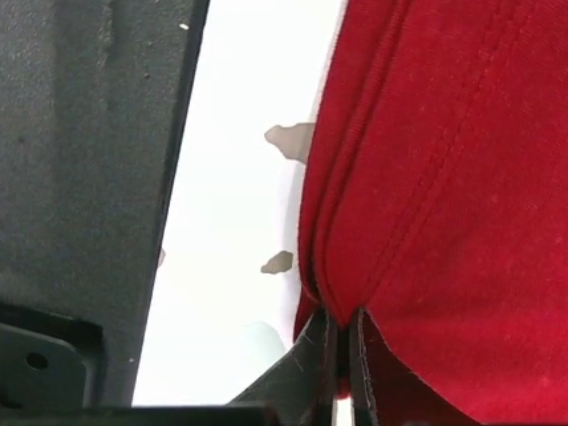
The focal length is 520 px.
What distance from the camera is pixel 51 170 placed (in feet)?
0.462

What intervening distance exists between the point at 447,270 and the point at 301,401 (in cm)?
6.6

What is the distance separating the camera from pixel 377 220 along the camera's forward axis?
5.11 inches

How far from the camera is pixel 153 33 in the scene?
125mm

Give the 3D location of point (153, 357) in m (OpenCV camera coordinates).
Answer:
(-0.041, 0.045, 0.166)

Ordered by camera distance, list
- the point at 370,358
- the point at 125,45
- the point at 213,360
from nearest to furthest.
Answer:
the point at 370,358 < the point at 125,45 < the point at 213,360

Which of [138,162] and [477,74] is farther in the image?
[138,162]

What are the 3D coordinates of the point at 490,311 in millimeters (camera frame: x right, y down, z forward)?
(55, 26, 133)

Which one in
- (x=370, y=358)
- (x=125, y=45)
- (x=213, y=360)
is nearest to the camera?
(x=370, y=358)

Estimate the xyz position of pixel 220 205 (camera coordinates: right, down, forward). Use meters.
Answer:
(-0.016, -0.002, 0.141)

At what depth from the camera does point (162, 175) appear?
0.139 metres

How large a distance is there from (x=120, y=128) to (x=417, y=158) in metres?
0.073

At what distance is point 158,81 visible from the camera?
0.424ft

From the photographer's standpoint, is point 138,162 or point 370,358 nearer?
point 370,358

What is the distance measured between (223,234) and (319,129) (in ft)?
0.132

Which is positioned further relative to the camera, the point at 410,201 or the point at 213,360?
the point at 213,360

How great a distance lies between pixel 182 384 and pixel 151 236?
54mm

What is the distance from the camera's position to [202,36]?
0.124 meters

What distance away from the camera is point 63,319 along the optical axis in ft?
0.523

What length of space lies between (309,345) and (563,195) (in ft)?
0.235

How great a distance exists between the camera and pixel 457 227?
5.01 inches

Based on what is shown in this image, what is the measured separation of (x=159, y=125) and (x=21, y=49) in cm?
3.3

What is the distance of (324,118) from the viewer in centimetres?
12.4
